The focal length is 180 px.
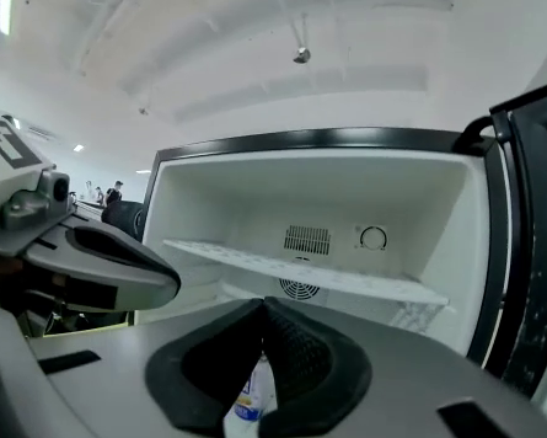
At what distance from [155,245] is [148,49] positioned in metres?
3.25

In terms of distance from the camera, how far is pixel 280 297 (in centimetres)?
35.2

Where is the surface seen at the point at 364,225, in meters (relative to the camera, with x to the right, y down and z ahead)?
(0.161, 0.013, 0.314)

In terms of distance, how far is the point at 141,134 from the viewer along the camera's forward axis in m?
3.00

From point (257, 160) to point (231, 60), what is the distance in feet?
9.07

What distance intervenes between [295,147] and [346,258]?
237mm

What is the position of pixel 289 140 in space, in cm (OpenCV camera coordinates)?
(1.5, -7.3, 16.6)

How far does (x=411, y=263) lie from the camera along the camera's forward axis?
22.9cm

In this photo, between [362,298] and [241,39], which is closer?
[362,298]

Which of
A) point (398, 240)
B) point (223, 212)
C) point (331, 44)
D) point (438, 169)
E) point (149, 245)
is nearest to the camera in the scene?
point (438, 169)

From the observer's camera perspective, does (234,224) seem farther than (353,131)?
Yes

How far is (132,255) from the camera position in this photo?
125 mm

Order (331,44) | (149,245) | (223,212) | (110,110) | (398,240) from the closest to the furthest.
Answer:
1. (149,245)
2. (398,240)
3. (223,212)
4. (331,44)
5. (110,110)

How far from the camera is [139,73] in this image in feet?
6.90

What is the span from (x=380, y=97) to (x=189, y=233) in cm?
282.6

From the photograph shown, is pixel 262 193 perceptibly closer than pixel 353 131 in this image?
No

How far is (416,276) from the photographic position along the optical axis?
0.671 feet

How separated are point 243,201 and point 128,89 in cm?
397.3

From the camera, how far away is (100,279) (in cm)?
7.8

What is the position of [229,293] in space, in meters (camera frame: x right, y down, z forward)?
(-0.098, 0.168, 0.398)

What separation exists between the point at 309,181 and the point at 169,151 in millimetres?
207

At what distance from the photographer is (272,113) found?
8.368 ft

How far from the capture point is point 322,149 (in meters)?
0.15
